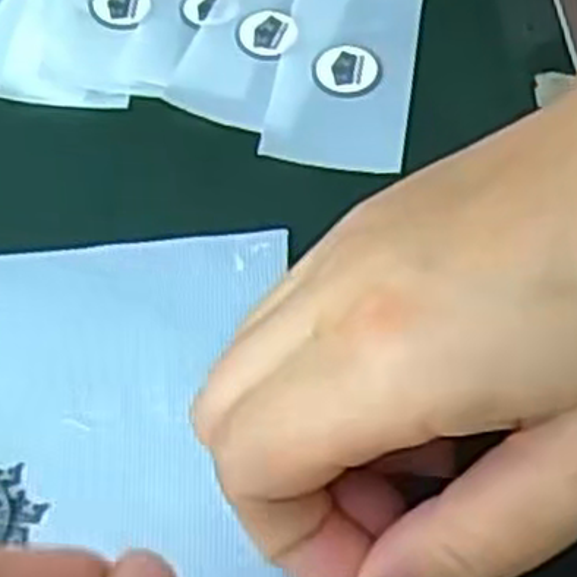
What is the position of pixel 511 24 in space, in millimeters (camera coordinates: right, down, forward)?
(68, -81, 322)

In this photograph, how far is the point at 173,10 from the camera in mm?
336

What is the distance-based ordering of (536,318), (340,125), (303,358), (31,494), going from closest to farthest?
1. (536,318)
2. (303,358)
3. (31,494)
4. (340,125)

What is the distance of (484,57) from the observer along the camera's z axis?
0.320 m

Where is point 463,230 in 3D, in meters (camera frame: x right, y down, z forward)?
(0.031, -0.010, 0.192)

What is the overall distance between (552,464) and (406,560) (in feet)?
0.118

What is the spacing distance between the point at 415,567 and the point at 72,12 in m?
0.209

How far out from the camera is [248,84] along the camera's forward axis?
31.8cm

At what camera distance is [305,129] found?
30.7 cm

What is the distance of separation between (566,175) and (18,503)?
14.6 cm

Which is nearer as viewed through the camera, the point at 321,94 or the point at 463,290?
the point at 463,290

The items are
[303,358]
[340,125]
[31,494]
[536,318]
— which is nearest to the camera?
[536,318]

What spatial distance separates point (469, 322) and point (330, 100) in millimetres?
146

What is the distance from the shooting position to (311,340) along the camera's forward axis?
0.656ft

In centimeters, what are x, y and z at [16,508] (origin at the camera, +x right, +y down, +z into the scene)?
(-6.2, 5.0, 25.6)

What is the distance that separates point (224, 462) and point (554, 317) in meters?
0.071

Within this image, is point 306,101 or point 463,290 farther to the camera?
point 306,101

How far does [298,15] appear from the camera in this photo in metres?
0.330

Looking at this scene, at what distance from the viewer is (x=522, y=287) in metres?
0.182

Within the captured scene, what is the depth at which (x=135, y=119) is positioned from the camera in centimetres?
31.9

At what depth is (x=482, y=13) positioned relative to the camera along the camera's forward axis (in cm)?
32.6

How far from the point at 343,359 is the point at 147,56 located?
0.550 feet

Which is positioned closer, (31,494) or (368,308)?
(368,308)
